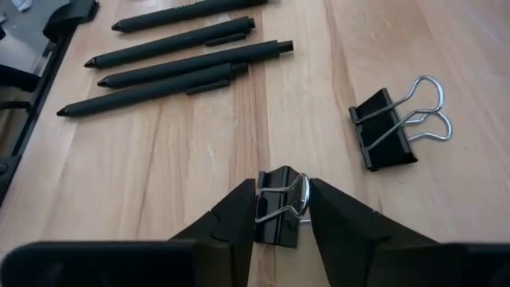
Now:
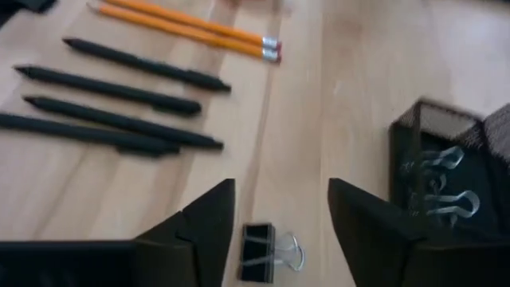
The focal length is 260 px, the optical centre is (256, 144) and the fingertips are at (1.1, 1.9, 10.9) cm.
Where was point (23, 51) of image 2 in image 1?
[88, 53]
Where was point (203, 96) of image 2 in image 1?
[252, 12]
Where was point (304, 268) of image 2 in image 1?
[454, 133]
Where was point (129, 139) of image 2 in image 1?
[194, 78]
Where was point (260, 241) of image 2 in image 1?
[377, 113]
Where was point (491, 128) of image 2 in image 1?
out of view
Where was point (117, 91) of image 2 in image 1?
[169, 44]
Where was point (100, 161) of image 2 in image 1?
[175, 110]
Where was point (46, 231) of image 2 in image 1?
[150, 186]
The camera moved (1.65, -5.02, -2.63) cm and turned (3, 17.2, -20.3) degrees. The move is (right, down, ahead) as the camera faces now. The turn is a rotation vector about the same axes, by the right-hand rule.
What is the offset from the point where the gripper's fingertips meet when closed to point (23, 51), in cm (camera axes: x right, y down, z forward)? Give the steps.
In image 1: (88, 53)
Lens distortion: small
Corrected for the turn = (88, 53) rotated by (-3, -17.2, 20.3) degrees = (12, -34)
Shift in y = -34 - 51 = -85 px
Pixels from centre = -34 - 144 = -178 px
Depth = (focal length * move down - pixels from centre * move ahead) / shift = (260 * (-5.02) - (-178) * (-2.63)) / (-85) = (-1305.2 - 468.14) / (-85) = -1773.34 / (-85) = 20.9 cm
Right of the camera ≈ -19.0 cm
Down from the camera ≈ -7.6 cm
From the fingertips = (right, down, depth) - fingertips = (-19.0, -7.6, 20.9) - (1.1, 1.9, 10.9) = (-20.1, -9.5, 10.0) cm
Between the fingers? no
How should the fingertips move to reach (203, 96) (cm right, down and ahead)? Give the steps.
In image 1: (252, 12)
Lens distortion: small
Corrected for the turn = (252, 12) rotated by (-3, -17.2, 20.3) degrees = (219, 19)
Shift in y = 19 - 96 = -77 px
Pixels from centre = 19 - 144 = -125 px
Depth = (focal length * move down - pixels from centre * move ahead) / shift = (260 * (-5.02) - (-125) * (-2.63)) / (-77) = (-1305.2 - 328.75) / (-77) = -1633.95 / (-77) = 21.2 cm
Right of the camera = (x - centre x) * depth / focal length = (203 - 256) * 21.2 / 260 = -4.3 cm
Down from the camera = (y - centre y) * depth / focal length = (96 - 144) * 21.2 / 260 = -3.9 cm
From the fingertips = (right, down, depth) - fingertips = (-4.3, -3.9, 21.2) - (1.1, 1.9, 10.9) = (-5.4, -5.8, 10.3) cm
Between the fingers? no
